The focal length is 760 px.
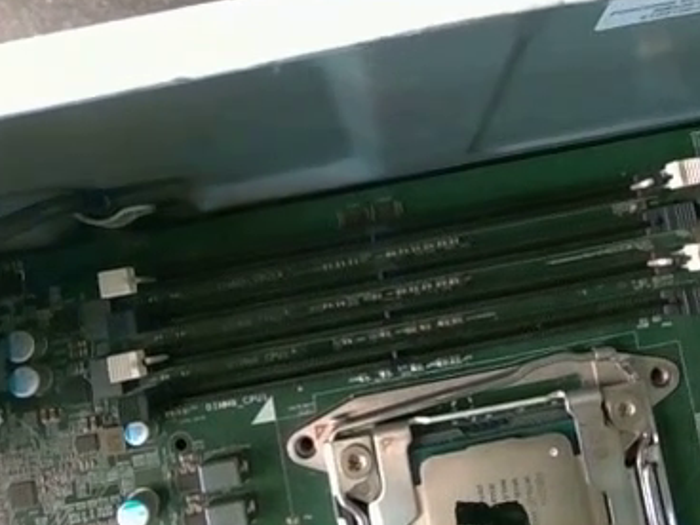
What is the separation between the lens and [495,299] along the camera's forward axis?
197 mm

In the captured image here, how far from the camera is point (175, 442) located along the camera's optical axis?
0.206 metres

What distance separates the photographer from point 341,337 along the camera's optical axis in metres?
0.200

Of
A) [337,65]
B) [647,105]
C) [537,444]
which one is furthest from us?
[537,444]

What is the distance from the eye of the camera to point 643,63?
0.413 feet

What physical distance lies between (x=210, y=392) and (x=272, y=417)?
0.058 feet

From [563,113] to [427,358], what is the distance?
7.4 centimetres

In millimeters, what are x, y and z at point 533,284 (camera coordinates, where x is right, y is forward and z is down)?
(48, 197, 6)

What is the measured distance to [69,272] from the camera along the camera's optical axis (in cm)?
20.8

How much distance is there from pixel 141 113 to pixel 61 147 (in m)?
0.022

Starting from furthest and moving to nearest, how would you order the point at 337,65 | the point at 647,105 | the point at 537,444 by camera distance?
the point at 537,444, the point at 647,105, the point at 337,65

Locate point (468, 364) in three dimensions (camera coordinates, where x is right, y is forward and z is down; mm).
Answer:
(31, 198, 26)

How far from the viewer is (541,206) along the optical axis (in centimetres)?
19.7

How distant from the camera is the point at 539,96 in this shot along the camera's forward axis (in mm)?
137

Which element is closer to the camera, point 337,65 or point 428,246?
point 337,65

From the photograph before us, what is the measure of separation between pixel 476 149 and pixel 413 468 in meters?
0.081

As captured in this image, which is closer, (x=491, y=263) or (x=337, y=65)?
(x=337, y=65)

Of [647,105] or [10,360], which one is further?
[10,360]

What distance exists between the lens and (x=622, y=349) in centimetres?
19.7

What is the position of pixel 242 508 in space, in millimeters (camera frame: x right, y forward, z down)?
(-26, 197, 61)

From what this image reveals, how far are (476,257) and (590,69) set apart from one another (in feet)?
0.266

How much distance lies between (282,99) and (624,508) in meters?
0.136

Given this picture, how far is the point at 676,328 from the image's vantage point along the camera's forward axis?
0.196m
